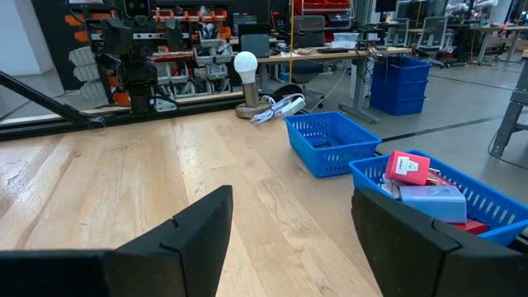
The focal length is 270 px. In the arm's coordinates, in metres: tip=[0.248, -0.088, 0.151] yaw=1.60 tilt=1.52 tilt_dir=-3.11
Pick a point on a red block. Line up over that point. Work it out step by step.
Red block: pixel (407, 167)
Where the gripper would land: below the image
Offset right in the image ≈ 0.149 m
Offset up in the image ≈ 0.175 m
Image right, in the arm's axes = (cos(yaw), sin(yaw)) = (cos(1.60), sin(1.60)) = (-0.029, 1.000)
Image up, in the arm's axes = (-sin(yaw), cos(yaw)) = (-1.000, -0.029)
Move = offset right × image right + offset up × image up = 0.149 × (-0.029, 1.000) + 0.175 × (-1.000, -0.029) = (-0.179, 0.144) m
Goal = tip + move = (0.248, -0.088) + (-0.179, 0.144) = (0.069, 0.056) m
Distance to move = √((-0.179)² + 0.144²) = 0.230 m
Lined up already (within 0.02 m)? 0.230 ≥ 0.02, so no
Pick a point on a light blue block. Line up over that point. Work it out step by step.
Light blue block: pixel (429, 198)
Where the gripper would land: below the image
Offset right in the image ≈ 0.151 m
Offset up in the image ≈ 0.129 m
Image right, in the arm's axes = (cos(yaw), sin(yaw)) = (cos(1.60), sin(1.60)) = (-0.029, 1.000)
Image up, in the arm's axes = (-sin(yaw), cos(yaw)) = (-1.000, -0.029)
Move = offset right × image right + offset up × image up = 0.151 × (-0.029, 1.000) + 0.129 × (-1.000, -0.029) = (-0.133, 0.147) m
Goal = tip + move = (0.248, -0.088) + (-0.133, 0.147) = (0.115, 0.059) m
Distance to move = √((-0.133)² + 0.147²) = 0.198 m
Lined up already (within 0.02 m)? 0.198 ≥ 0.02, so no
